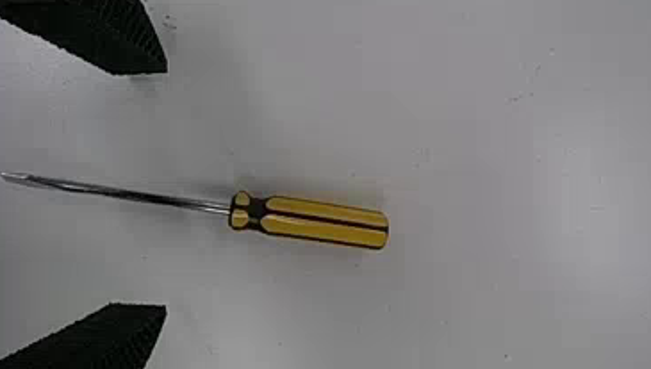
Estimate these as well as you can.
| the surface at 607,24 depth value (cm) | 21.0 |
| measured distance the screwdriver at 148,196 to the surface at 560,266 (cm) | 23.9 |
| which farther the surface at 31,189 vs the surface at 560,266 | surface at 560,266 |
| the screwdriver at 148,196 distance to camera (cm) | 18.2 |
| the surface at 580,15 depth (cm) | 20.7 |
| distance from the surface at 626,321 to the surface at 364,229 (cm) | 20.1 |
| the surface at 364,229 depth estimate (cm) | 19.1 |
